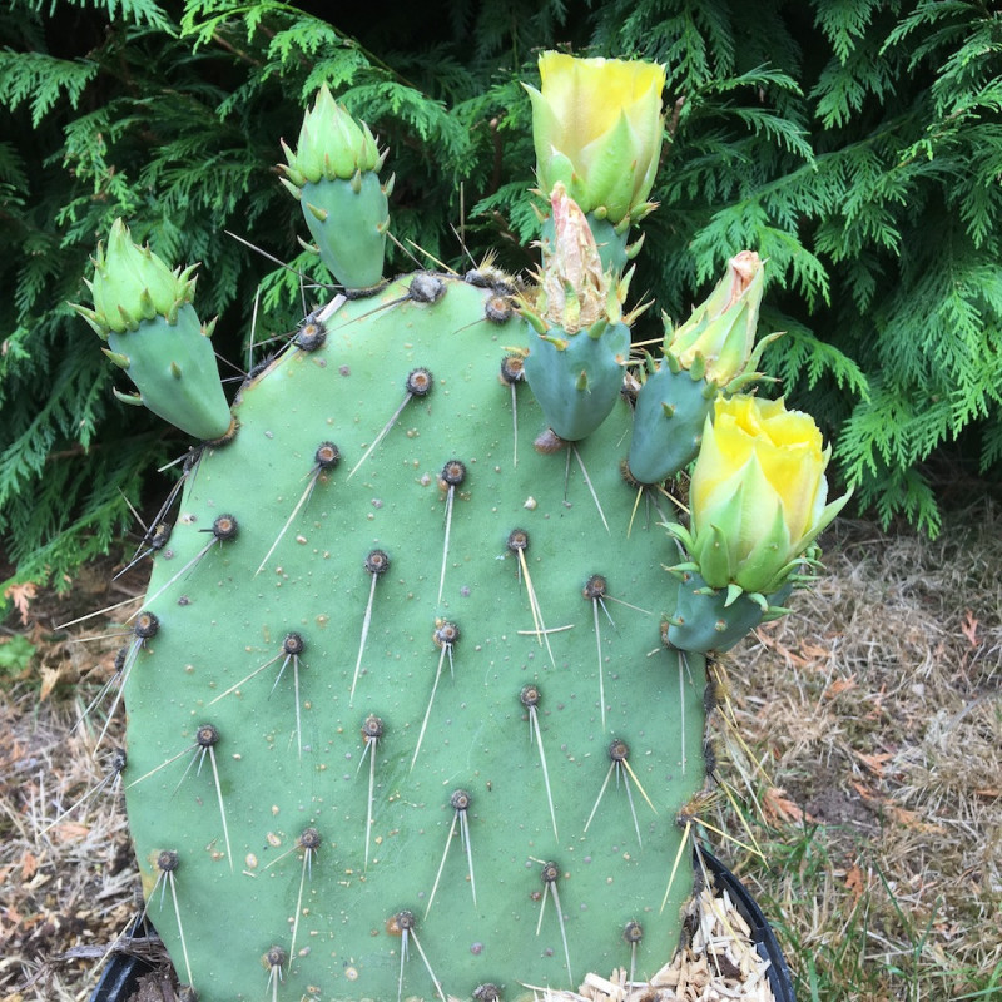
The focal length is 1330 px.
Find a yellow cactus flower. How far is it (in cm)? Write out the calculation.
Position in the image: (757, 494)
Endpoints: (744, 589), (772, 401)
Apparent span = sqrt((772 - 744)^2 + (589 - 401)^2) = 190 px
Actual span: about 6.4 cm
Depth = focal length * actual span / apparent span = 1330 * 6.4 / 190 = 44.8 cm
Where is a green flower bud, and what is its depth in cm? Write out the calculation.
Position in the image: (133, 286)
Endpoints: (74, 307), (193, 278)
Apparent span = sqrt((193 - 74)^2 + (307 - 278)^2) = 122 px
Actual span: about 4.3 cm
Depth = focal length * actual span / apparent span = 1330 * 4.3 / 122 = 46.9 cm
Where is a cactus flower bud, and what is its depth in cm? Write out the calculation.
Position in the image: (576, 327)
Endpoints: (559, 182), (579, 437)
Apparent span = sqrt((579 - 559)^2 + (437 - 182)^2) = 256 px
Actual span: about 8.8 cm
Depth = focal length * actual span / apparent span = 1330 * 8.8 / 256 = 45.7 cm
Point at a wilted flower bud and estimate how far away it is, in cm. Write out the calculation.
Position in the image: (573, 271)
Endpoints: (559, 182), (579, 330)
Apparent span = sqrt((579 - 559)^2 + (330 - 182)^2) = 149 px
Actual span: about 5.0 cm
Depth = focal length * actual span / apparent span = 1330 * 5.0 / 149 = 44.6 cm
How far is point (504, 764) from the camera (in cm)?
53.0
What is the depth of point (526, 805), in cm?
53.0
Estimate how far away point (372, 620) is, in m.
0.531
